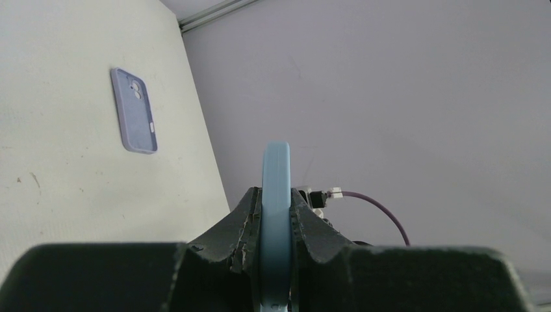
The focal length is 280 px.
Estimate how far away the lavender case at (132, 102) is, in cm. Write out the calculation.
Physical size ≈ 15.4 cm
Endpoints: (127, 72), (141, 152)
Size in pixels = √((141 − 127)² + (152 − 72)²) = 81 px
Depth = focal length × physical size / size in pixels = 280 × 15.4 / 81 = 53.2 cm
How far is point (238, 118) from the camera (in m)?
0.816
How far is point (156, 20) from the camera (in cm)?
70.2
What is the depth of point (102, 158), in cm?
41.1
